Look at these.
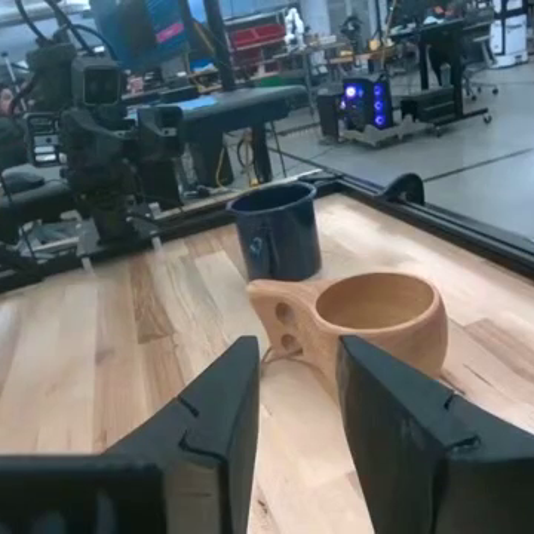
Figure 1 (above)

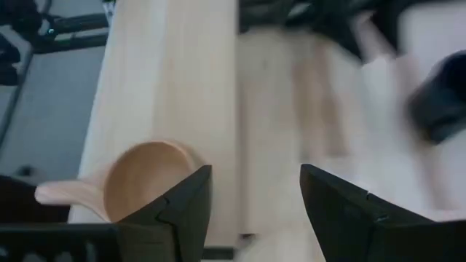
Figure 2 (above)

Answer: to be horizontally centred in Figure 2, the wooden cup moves right.
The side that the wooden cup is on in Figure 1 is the right.
